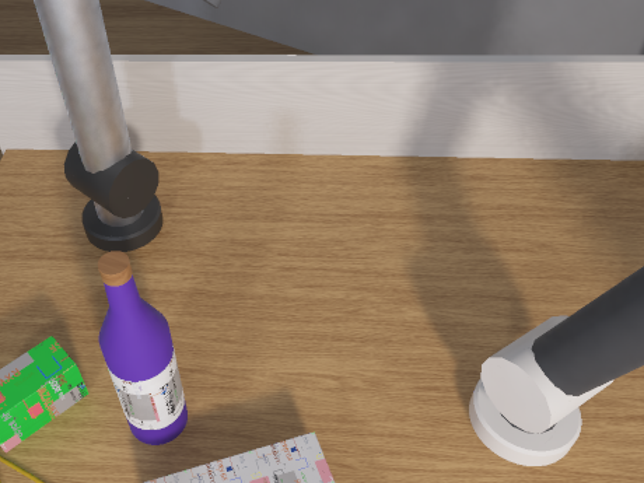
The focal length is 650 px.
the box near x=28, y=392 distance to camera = 73.9 centimeters
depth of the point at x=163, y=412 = 73.3 centimeters
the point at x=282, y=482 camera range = 70.7 centimeters
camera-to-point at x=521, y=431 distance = 79.1 centimeters
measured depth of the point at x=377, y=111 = 111.5 centimeters
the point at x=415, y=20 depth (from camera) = 273.8 centimeters
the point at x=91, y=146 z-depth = 87.2 centimeters
